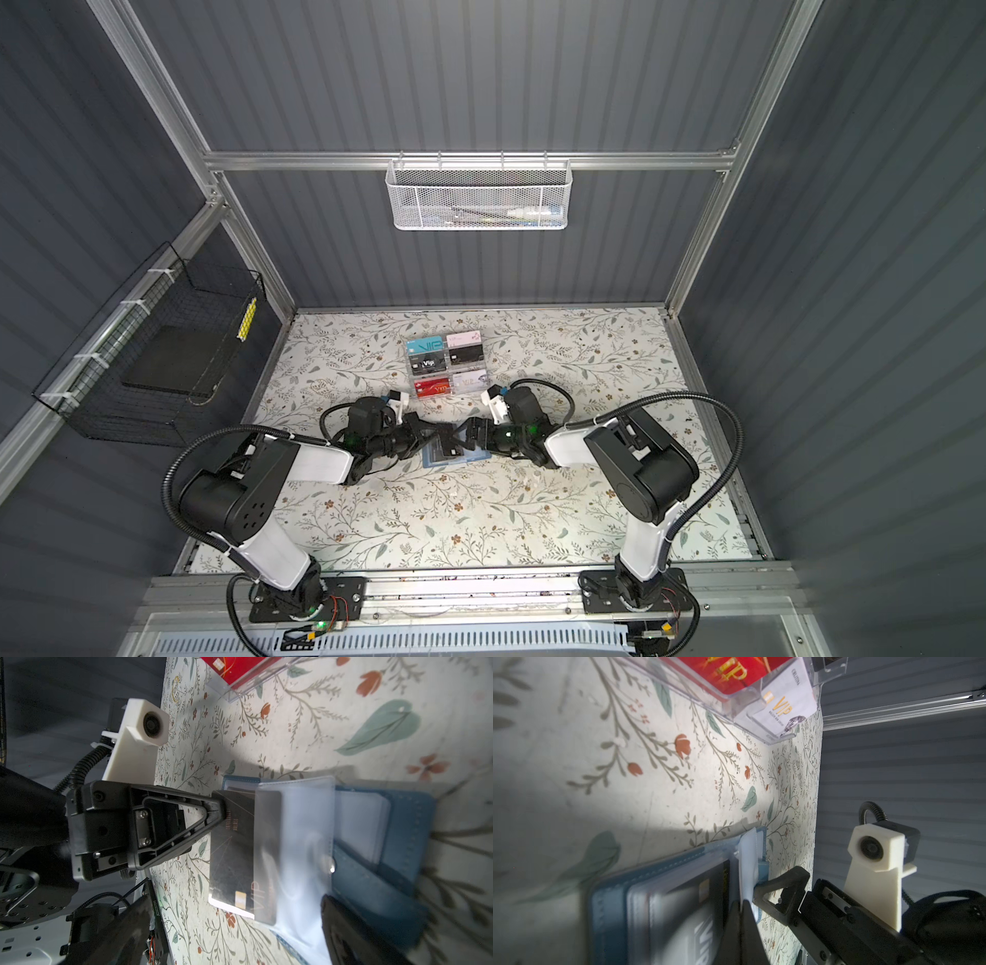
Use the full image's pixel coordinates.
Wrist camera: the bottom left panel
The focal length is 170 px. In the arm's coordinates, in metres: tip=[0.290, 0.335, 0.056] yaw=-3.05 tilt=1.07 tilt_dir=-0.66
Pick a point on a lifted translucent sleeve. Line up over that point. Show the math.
Lifted translucent sleeve: at (298, 822)
Going straight down, the gripper lands at: (277, 893)
Offset right in the picture ≈ 0.022 m
Offset up in the picture ≈ 0.042 m
Picture right, in the arm's axes = (cos(yaw), sin(yaw)) = (cos(-3.05), sin(-3.05)) = (-0.996, -0.091)
Picture up, in the arm's axes = (-sin(yaw), cos(yaw)) = (0.091, -0.996)
Move = offset right * picture right + offset up * picture up = 0.022 * (-0.996, -0.091) + 0.042 * (0.091, -0.996) = (-0.018, -0.044) m
Goal = tip + move = (0.290, 0.335) + (-0.018, -0.044) = (0.272, 0.291) m
Distance to move = sqrt((-0.018)^2 + (-0.044)^2) = 0.048 m
Lined up before moving (within 0.02 m)? 0.048 >= 0.02, so no
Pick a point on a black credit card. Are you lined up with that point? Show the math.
Black credit card: at (232, 860)
Going straight down, the gripper lands at: (277, 893)
Offset right in the picture ≈ -0.035 m
Offset up in the picture ≈ 0.018 m
Picture right, in the arm's axes = (cos(yaw), sin(yaw)) = (cos(-3.05), sin(-3.05)) = (-0.996, -0.091)
Picture up, in the arm's axes = (-sin(yaw), cos(yaw)) = (0.091, -0.996)
Move = offset right * picture right + offset up * picture up = -0.035 * (-0.996, -0.091) + 0.018 * (0.091, -0.996) = (0.036, -0.015) m
Goal = tip + move = (0.290, 0.335) + (0.036, -0.015) = (0.326, 0.320) m
Distance to move = sqrt(0.036^2 + (-0.015)^2) = 0.039 m
Lined up (within 0.02 m)? 0.039 >= 0.02, so no
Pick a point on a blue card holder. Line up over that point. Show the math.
Blue card holder: at (386, 884)
Going straight down, the gripper lands at: (277, 893)
Offset right in the picture ≈ 0.059 m
Offset up in the picture ≈ 0.016 m
Picture right, in the arm's axes = (cos(yaw), sin(yaw)) = (cos(-3.05), sin(-3.05)) = (-0.996, -0.091)
Picture up, in the arm's axes = (-sin(yaw), cos(yaw)) = (0.091, -0.996)
Move = offset right * picture right + offset up * picture up = 0.059 * (-0.996, -0.091) + 0.016 * (0.091, -0.996) = (-0.057, -0.021) m
Goal = tip + move = (0.290, 0.335) + (-0.057, -0.021) = (0.233, 0.314) m
Distance to move = sqrt((-0.057)^2 + (-0.021)^2) = 0.061 m
Lined up before moving (within 0.02 m)? 0.061 >= 0.02, so no
